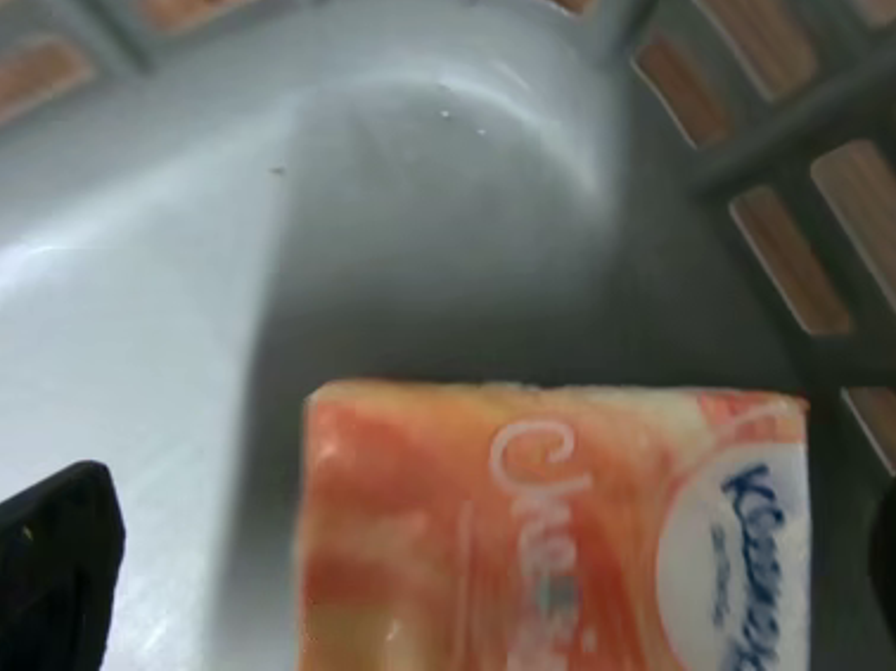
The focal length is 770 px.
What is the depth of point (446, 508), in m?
0.098
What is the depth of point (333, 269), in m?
0.129
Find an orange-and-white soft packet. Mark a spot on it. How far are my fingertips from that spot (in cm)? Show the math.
Where the fingertips would meet: at (505, 517), depth ≈ 9.5 cm
Orange-and-white soft packet: at (546, 529), depth ≈ 9.9 cm
Forward = object depth − fingertip depth = 9.9 − 9.5 = 0.4 cm
Right of the fingertips ≈ 0.5 cm
Down from the fingertips ≈ 0.3 cm
Straight-line distance = √(forward² + right² + down²) = √(0.4² + 0.5² + 0.3²) = 0.7 cm
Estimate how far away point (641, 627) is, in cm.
9.8
